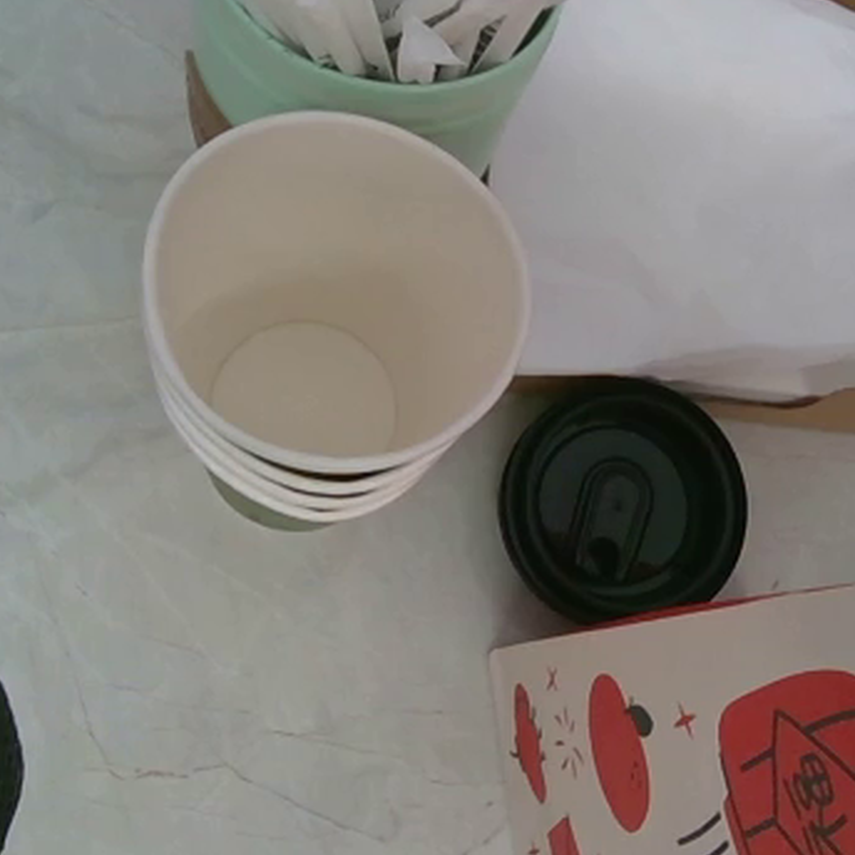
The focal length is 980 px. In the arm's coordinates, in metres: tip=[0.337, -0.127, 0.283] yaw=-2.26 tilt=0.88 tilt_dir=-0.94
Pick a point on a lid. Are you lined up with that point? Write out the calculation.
Lid: pixel (620, 513)
Going straight down, the gripper lands at: (269, 756)
Error right in the image ≈ 0.122 m
Error up in the image ≈ 0.085 m
Image right, in the arm's axes = (cos(yaw), sin(yaw)) = (cos(-2.26), sin(-2.26)) = (-0.636, -0.772)
Image up, in the arm's axes = (-sin(yaw), cos(yaw)) = (0.772, -0.636)
Move = error right × image right + error up × image up = 0.122 × (-0.636, -0.772) + 0.085 × (0.772, -0.636) = (-0.012, -0.148) m
Goal = tip + move = (0.337, -0.127) + (-0.012, -0.148) = (0.325, -0.275) m
Distance to move = √((-0.012)² + (-0.148)²) = 0.148 m
Lined up (within 0.02 m)? 0.148 ≥ 0.02, so no
